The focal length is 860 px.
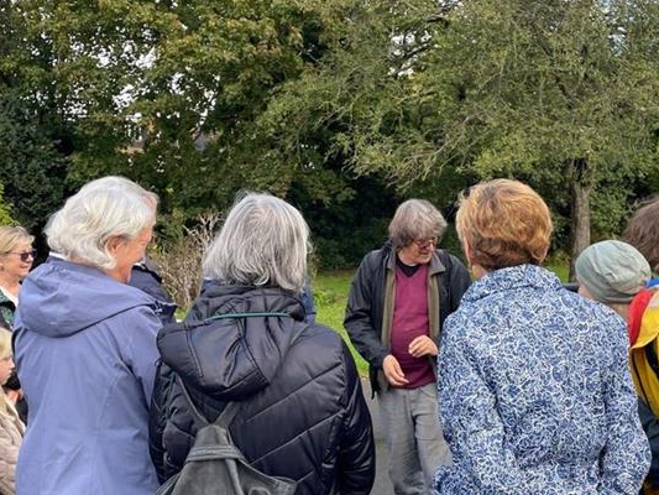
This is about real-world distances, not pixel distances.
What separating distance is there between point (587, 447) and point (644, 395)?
0.55 m

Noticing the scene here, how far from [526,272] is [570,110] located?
14061mm

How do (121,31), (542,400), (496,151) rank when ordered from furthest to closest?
1. (121,31)
2. (496,151)
3. (542,400)

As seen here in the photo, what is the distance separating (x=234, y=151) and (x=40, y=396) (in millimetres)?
24172

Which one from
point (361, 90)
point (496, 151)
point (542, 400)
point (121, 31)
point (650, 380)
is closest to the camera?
point (542, 400)

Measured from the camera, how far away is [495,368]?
7.24 feet

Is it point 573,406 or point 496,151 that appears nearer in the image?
point 573,406

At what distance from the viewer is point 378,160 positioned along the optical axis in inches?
707

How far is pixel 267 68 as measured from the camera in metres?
24.3

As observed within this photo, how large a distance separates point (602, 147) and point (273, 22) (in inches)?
444

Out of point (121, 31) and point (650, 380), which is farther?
point (121, 31)

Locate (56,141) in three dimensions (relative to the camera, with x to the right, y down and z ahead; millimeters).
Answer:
(-8953, -3461, 28161)

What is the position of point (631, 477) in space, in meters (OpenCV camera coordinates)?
(0.80, 0.61, 2.27)

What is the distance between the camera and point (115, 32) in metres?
25.4

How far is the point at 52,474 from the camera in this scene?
8.01 ft

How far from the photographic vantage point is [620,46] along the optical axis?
15719 millimetres

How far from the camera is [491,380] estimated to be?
222 cm

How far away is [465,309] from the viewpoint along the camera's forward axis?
7.64ft

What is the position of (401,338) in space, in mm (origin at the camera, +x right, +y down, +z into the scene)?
(357, 453, 4269)

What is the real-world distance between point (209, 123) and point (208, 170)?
145 cm

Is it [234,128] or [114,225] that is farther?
[234,128]

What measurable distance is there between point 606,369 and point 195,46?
21.8 meters

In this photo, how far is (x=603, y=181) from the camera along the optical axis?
2070 cm
